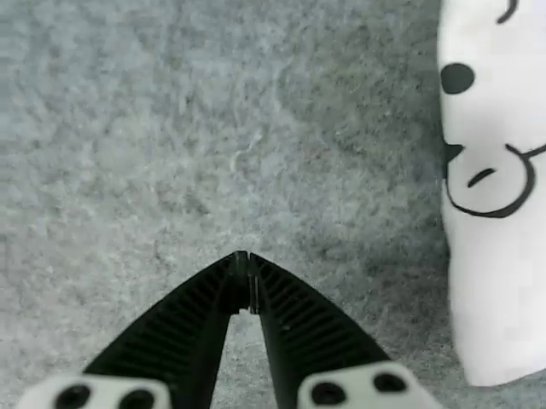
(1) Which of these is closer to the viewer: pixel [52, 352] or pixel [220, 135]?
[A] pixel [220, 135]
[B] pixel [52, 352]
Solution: A
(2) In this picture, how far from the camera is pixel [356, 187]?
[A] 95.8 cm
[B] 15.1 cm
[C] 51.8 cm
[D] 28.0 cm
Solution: B
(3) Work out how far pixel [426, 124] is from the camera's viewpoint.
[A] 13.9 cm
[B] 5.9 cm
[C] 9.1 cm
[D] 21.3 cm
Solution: A
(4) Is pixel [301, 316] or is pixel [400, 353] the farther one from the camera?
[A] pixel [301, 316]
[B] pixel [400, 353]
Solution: B
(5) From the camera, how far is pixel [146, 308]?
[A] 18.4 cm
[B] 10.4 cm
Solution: A
